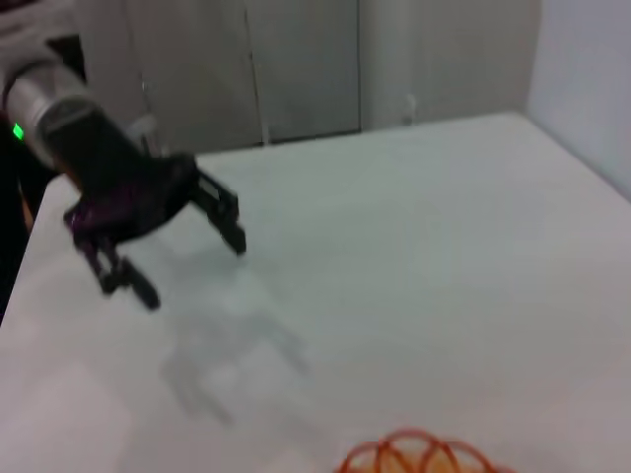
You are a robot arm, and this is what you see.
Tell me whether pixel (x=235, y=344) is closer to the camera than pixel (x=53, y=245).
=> Yep.
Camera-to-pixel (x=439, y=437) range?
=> 40.4 cm.
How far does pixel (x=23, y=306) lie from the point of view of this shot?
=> 53.9 cm.
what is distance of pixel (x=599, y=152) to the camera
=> 68.7 cm.
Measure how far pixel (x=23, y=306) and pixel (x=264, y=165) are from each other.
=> 30.7 cm.
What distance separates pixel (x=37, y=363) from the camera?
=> 48.2 cm.
